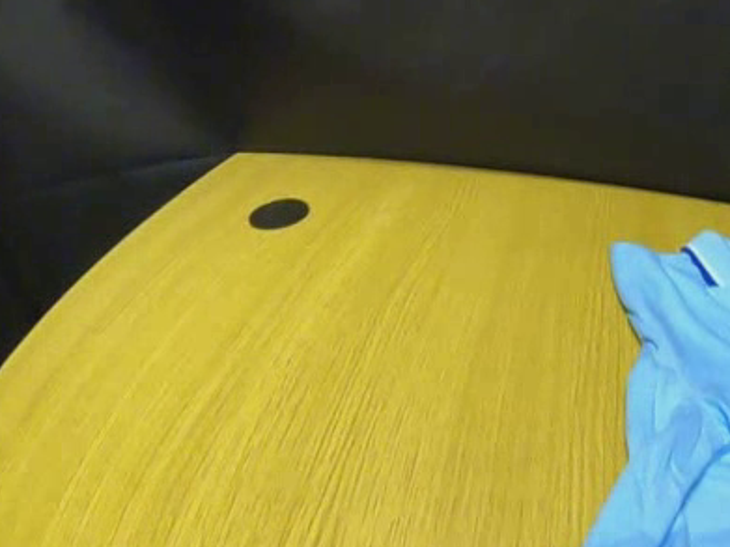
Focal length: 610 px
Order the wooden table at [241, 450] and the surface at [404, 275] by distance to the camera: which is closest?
The wooden table at [241, 450]
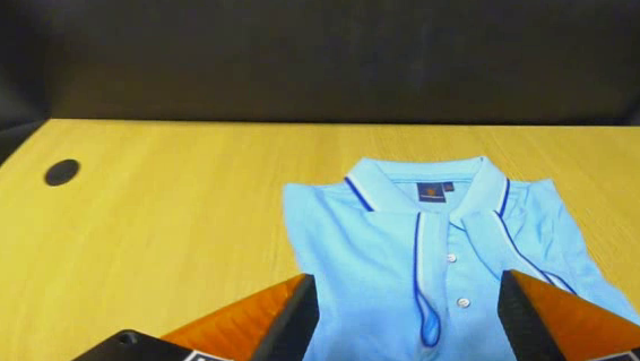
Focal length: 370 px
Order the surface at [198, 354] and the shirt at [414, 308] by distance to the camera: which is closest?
The surface at [198, 354]
